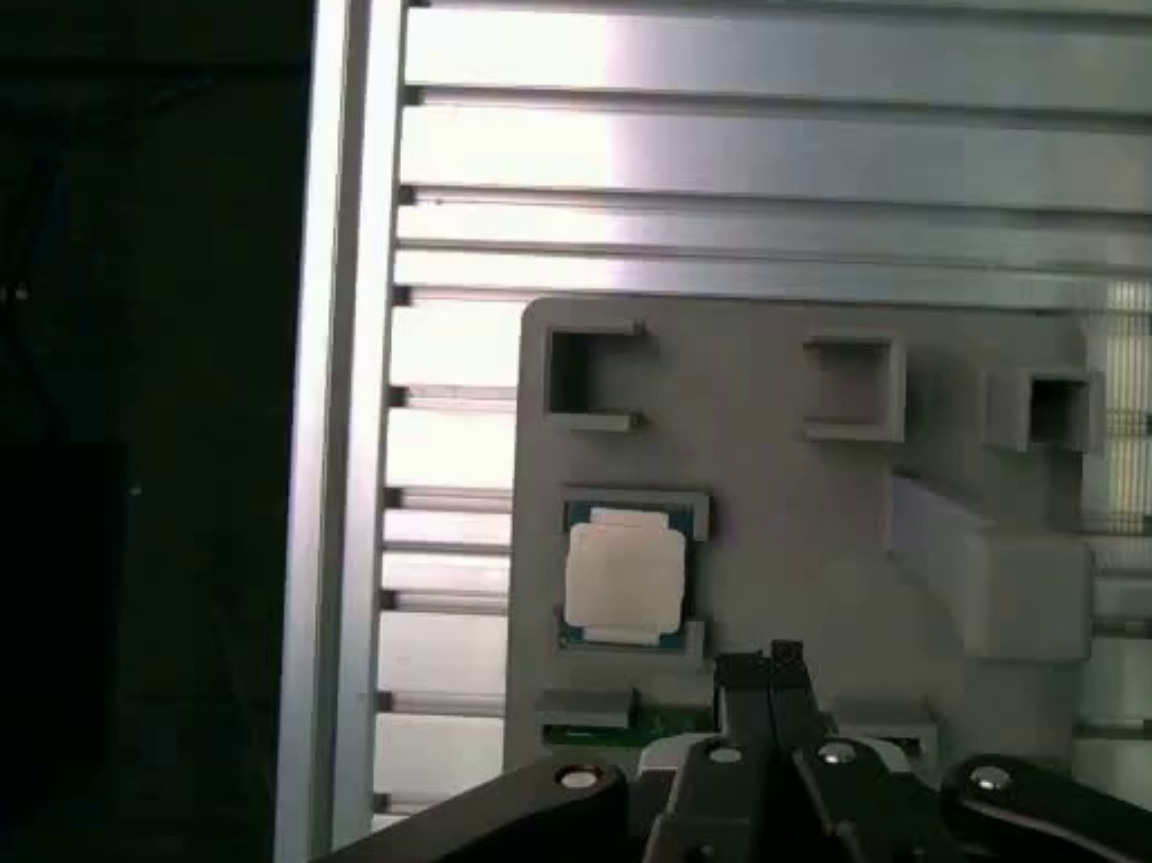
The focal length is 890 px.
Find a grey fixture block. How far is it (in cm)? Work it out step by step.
Pixel: (1074, 423)
Opposite edges: (983, 410), (1103, 410)
Apparent size = 1103 - 983 = 120 px
True size ≈ 4.3 cm
Distance = focal length * true size / apparent size = 890 * 4.3 / 120 = 31.9 cm
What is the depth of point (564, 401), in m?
0.323
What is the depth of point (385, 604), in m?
0.348
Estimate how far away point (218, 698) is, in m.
1.167
